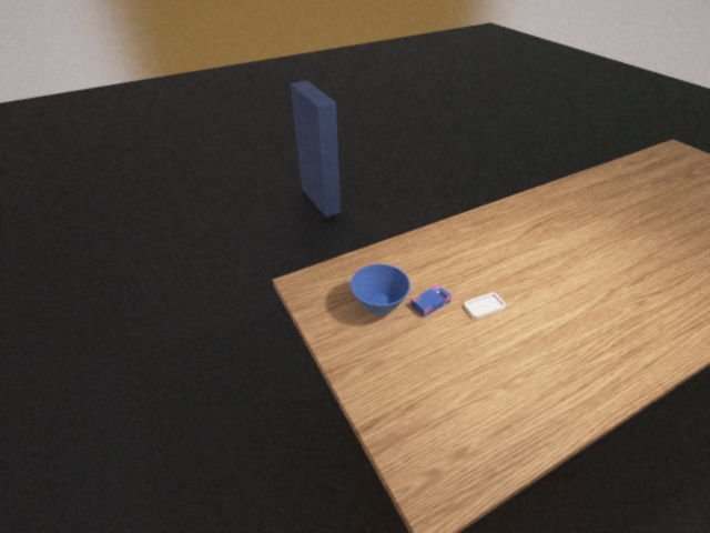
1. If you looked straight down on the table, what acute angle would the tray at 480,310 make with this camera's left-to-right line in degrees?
23°
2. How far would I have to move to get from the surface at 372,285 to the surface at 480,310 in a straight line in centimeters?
29.8 cm
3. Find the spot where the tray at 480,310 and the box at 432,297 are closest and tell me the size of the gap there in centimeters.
3.8 cm
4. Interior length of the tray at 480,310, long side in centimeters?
9.5 cm
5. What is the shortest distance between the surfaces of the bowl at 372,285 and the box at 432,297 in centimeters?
2.6 cm
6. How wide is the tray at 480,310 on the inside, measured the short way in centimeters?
4.9 cm
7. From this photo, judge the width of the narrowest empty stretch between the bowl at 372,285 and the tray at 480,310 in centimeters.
16.1 cm
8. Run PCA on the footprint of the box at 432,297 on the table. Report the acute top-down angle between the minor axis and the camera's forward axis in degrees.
35°
